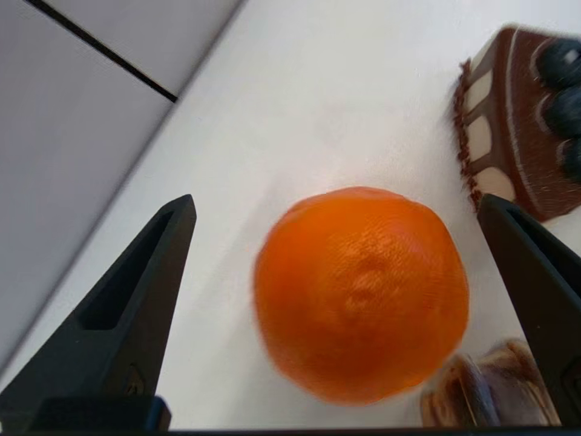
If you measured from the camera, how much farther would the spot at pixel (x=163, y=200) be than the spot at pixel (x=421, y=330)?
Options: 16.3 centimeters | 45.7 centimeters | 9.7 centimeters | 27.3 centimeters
9.7 centimeters
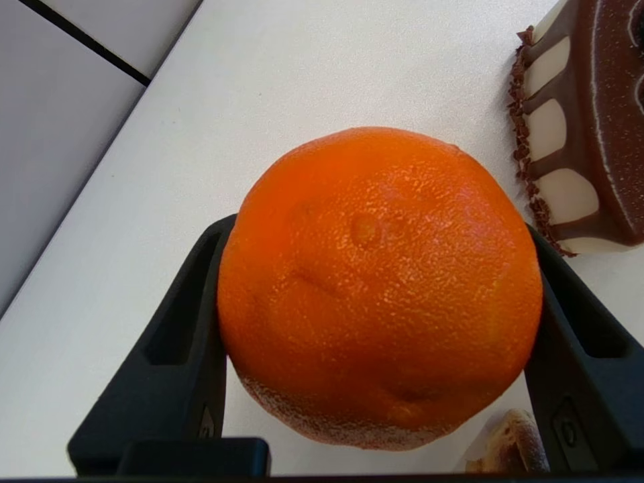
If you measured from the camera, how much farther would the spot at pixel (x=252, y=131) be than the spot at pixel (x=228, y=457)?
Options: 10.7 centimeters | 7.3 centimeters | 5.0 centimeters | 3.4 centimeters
10.7 centimeters
